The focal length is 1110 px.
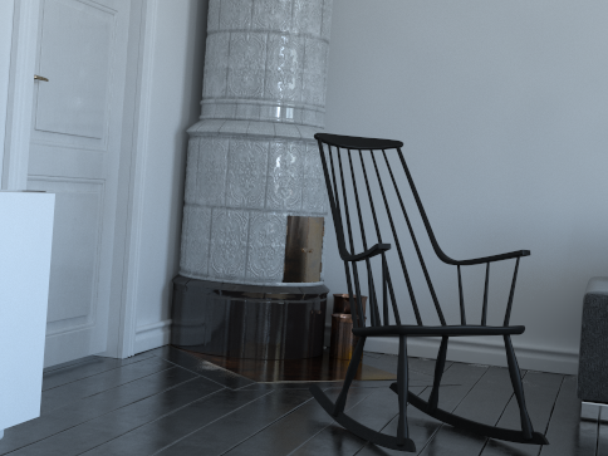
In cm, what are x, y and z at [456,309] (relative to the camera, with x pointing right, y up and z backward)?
(75, -40, -549)

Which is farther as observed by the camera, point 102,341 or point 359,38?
point 359,38

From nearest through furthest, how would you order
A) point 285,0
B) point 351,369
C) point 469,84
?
point 351,369 < point 285,0 < point 469,84

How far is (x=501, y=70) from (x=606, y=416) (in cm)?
191

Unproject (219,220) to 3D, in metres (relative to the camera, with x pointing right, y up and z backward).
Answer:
(-0.39, 0.04, -5.09)

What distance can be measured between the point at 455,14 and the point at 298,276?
60.2 inches

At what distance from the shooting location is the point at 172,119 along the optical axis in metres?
5.20

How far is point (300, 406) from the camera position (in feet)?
13.4

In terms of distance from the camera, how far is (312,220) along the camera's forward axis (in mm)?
5199

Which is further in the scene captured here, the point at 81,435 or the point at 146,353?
the point at 146,353

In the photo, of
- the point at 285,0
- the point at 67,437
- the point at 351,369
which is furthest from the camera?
the point at 285,0

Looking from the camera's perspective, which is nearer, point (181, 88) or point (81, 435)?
point (81, 435)

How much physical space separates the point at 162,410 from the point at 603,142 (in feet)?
8.60

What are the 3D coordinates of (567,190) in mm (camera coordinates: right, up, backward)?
(1255, 183, -5335)

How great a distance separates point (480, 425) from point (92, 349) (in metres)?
1.75

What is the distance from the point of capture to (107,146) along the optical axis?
184 inches

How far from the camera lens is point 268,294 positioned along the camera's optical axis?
199 inches

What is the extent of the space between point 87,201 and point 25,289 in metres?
1.67

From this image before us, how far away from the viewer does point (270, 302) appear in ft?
16.6

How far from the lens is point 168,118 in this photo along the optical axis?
16.9 feet

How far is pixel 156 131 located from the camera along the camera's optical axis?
502 cm

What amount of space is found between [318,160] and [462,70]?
0.89 metres

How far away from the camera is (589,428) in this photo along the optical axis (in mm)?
4060
